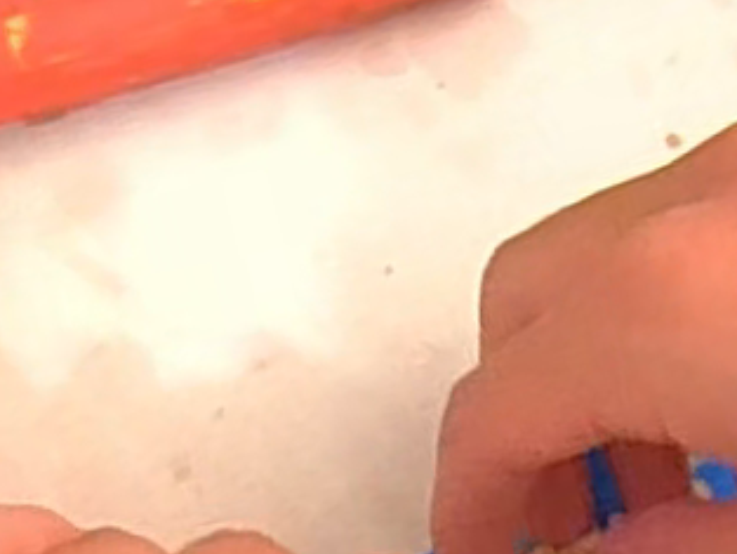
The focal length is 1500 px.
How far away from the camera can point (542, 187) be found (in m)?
0.300

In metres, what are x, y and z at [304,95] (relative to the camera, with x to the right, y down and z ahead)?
(-0.013, -0.036, 0.302)

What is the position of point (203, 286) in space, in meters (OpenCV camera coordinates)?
(-0.032, 0.002, 0.288)

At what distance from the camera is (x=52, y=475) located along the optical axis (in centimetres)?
27.3

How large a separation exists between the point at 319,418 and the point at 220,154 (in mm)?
57

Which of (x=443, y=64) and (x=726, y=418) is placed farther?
(x=443, y=64)

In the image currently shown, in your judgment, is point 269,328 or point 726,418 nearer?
point 726,418

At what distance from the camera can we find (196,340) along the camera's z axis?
0.935ft

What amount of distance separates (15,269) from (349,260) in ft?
0.213

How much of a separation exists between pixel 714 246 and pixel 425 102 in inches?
4.94

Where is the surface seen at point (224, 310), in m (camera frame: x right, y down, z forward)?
(-0.028, 0.006, 0.287)

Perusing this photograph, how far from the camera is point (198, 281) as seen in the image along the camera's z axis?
0.946 ft

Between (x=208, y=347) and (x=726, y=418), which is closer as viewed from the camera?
(x=726, y=418)

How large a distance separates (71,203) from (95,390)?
3.8cm

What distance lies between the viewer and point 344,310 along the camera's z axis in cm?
28.9

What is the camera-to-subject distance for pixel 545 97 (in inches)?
12.03

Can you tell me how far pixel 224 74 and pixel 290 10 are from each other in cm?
2.6

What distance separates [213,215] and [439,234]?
4.5cm

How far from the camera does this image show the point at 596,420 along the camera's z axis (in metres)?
0.200

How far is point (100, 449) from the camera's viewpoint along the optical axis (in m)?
0.276

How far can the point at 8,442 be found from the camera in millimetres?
276
